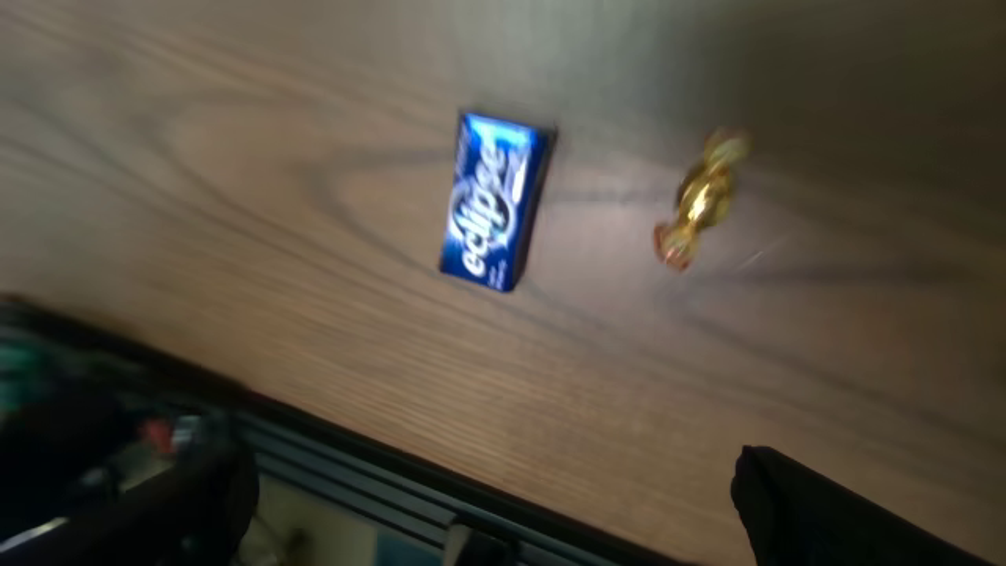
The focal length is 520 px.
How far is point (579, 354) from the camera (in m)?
0.267
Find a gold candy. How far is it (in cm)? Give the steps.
Location: (703, 191)
Opposite edges: (666, 262), (740, 134)
Span in pixels = √((740 − 666)² + (262 − 134)²) = 148 px
Physical span ≈ 5.9 cm
Distance from the camera = focal length × physical span / span in pixels = 520 × 5.9 / 148 = 20.7 cm
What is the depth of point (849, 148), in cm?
19.5
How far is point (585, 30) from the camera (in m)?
0.205
